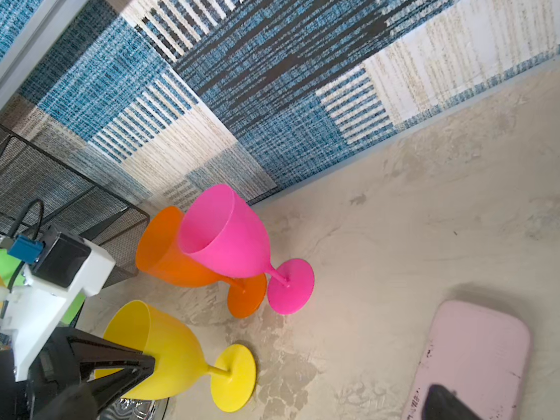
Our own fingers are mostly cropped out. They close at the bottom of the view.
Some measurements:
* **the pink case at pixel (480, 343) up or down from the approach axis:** down
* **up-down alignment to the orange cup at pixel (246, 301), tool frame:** down: 0.242 m
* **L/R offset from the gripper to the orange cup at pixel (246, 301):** left: 0.017 m
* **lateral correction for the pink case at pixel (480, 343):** right: 0.180 m
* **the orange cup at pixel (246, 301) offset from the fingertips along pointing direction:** 0.334 m
